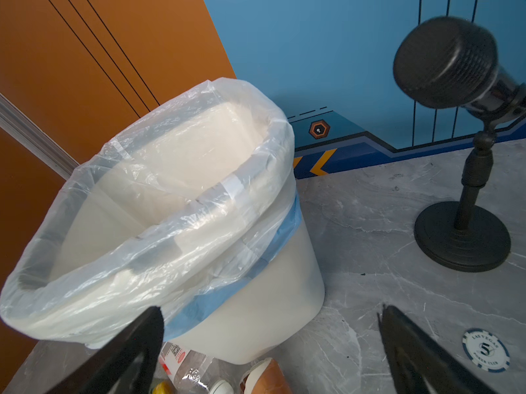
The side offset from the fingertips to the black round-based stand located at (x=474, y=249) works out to 0.294 m to the right.
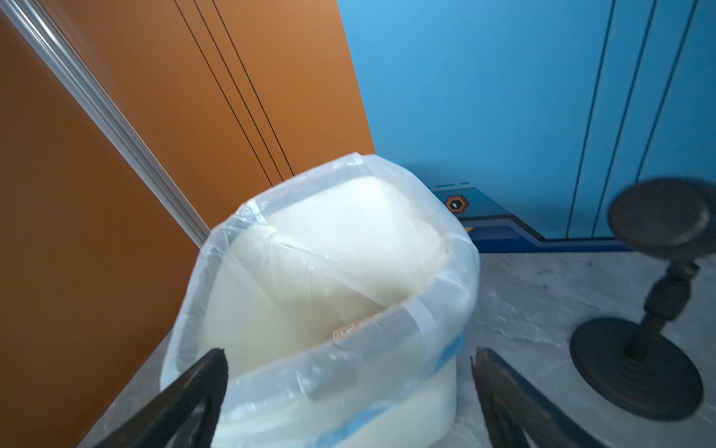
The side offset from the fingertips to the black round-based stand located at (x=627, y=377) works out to 0.341 m to the right.
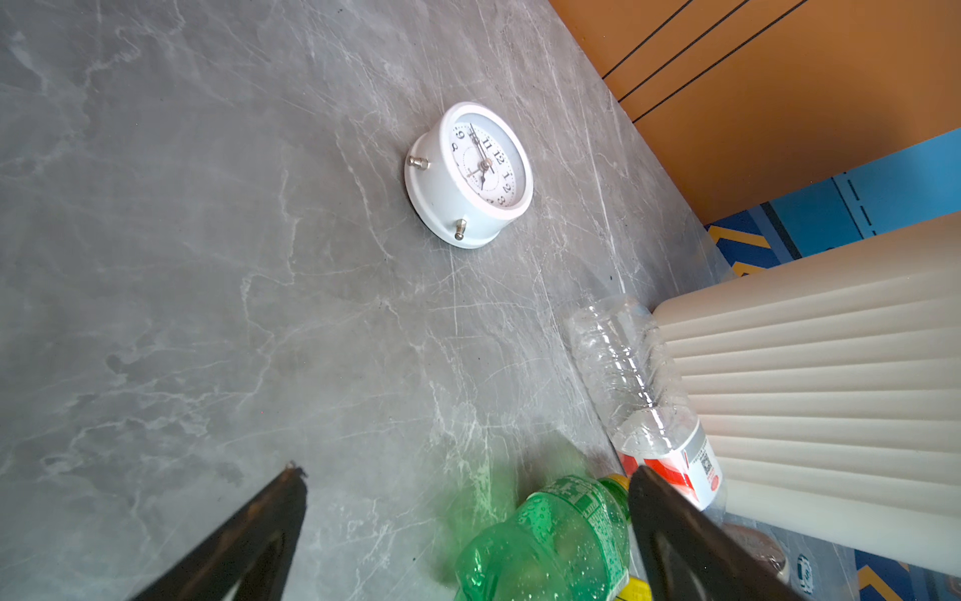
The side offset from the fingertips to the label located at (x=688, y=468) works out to 0.167 m to the right.
